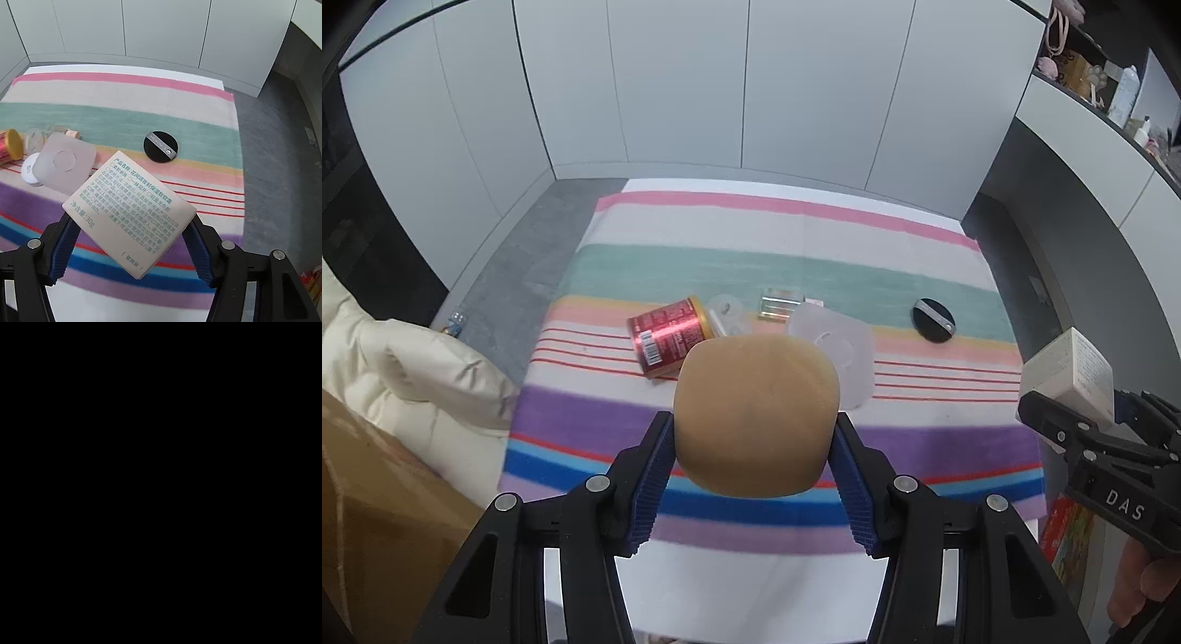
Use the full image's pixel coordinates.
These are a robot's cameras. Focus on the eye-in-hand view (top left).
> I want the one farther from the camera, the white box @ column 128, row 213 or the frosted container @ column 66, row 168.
That's the frosted container.
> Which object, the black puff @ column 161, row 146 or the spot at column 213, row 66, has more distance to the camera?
The farther one is the spot at column 213, row 66.
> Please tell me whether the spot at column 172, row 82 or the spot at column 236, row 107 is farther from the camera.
It's the spot at column 236, row 107.
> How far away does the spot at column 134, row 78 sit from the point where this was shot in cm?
I'd estimate 40.0 cm.
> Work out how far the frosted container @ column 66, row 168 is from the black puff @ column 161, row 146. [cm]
Roughly 15.1 cm.
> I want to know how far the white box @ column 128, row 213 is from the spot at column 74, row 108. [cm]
I get 33.4 cm.
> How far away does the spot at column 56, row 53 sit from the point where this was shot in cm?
About 110.8 cm.
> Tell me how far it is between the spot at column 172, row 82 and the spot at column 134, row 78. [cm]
About 8.6 cm, straight-line.
